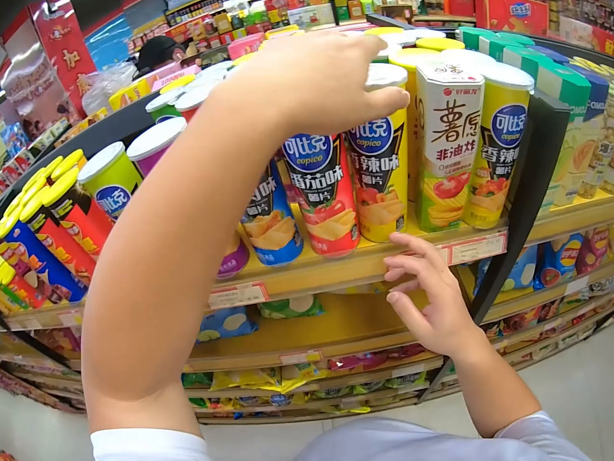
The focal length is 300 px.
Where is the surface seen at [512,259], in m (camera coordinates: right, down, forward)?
(0.320, 0.040, 0.384)

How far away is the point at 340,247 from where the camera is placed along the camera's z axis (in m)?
0.368

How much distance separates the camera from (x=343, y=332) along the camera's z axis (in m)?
0.609

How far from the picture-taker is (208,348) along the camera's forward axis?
2.039 feet

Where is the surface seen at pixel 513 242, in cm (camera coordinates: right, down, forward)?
(29.7, 1.1, 35.7)

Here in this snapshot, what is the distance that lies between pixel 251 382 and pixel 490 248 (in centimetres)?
69.8

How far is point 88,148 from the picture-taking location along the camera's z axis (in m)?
0.483

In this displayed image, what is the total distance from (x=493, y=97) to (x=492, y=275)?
0.308 meters

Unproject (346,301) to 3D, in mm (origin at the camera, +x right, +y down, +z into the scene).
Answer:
(85, 153, 635)

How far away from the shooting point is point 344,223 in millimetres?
342

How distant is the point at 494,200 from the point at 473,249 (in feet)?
0.264

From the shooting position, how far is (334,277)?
0.396m

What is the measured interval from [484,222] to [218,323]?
0.540 metres

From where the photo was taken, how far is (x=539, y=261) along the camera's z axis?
20.65 inches

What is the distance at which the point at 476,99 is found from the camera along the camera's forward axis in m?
0.223

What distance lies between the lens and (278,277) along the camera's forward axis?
39.3 centimetres
